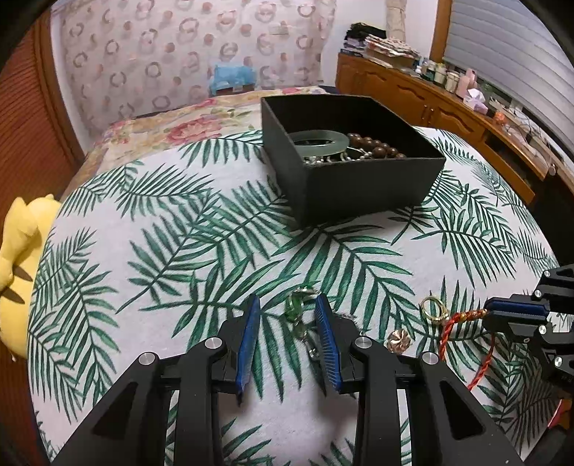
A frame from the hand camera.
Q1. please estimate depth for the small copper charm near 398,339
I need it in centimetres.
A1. Around 11.5 cm.

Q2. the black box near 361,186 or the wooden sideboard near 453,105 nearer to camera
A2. The black box.

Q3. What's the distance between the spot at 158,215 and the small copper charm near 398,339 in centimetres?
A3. Around 20.3 cm.

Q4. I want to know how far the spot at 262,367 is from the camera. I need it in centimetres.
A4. Around 10.7 cm.

